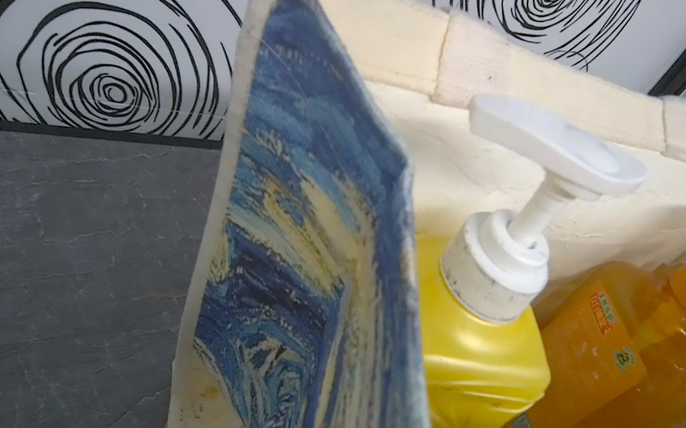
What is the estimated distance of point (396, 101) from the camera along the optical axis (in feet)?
0.606

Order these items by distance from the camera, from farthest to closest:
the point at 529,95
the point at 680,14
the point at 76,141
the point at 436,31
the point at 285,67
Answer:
the point at 680,14
the point at 76,141
the point at 529,95
the point at 436,31
the point at 285,67

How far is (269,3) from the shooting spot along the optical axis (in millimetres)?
134

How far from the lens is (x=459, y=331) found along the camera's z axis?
0.506 feet

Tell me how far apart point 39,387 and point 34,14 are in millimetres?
296

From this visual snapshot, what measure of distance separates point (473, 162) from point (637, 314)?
0.498ft

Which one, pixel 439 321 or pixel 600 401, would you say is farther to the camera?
pixel 600 401

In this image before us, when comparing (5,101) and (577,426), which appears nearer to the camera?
(577,426)

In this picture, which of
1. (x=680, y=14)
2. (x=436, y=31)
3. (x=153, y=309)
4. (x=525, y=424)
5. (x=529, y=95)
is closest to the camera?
(x=436, y=31)

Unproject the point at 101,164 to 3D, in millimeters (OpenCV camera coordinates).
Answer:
(-215, -41, 441)

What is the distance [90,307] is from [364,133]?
1.061 feet

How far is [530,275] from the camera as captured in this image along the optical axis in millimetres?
146

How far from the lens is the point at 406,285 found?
0.247ft

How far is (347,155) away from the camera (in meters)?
0.104

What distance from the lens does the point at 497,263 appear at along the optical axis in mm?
146

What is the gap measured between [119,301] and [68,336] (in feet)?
0.131

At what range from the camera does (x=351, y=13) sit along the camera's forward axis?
15.6 centimetres

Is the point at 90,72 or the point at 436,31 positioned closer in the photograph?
the point at 436,31

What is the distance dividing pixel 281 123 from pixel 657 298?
25.9cm

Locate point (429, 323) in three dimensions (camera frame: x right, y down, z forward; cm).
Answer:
(3.1, 3.7, 15.7)

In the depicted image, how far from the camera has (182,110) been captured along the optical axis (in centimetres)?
51.8

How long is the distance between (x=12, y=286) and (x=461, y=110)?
33.0 cm

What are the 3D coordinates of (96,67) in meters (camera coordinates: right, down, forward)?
(-0.230, -0.129, 0.467)
